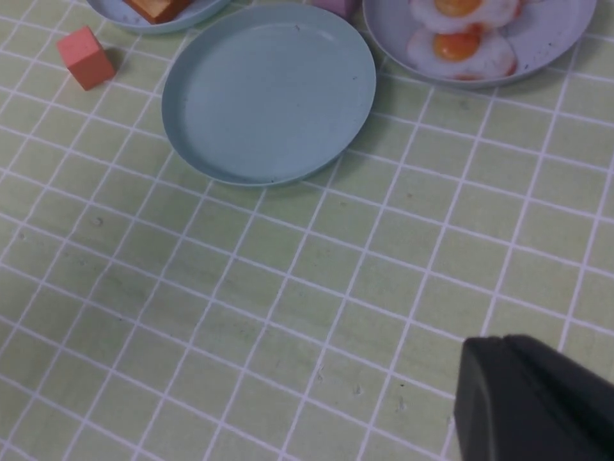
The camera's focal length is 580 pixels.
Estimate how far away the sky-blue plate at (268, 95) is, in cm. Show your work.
Actual size ≈ 18.8 cm
Edges: (162, 105), (376, 84)
Apparent size = √((376 − 162)² + (105 − 84)²) = 215 px
Distance = focal length × actual size / apparent size = 580 × 18.8 / 215 = 50.7 cm
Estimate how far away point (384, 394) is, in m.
0.398
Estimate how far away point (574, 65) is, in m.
0.467
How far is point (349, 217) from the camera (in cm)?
45.6
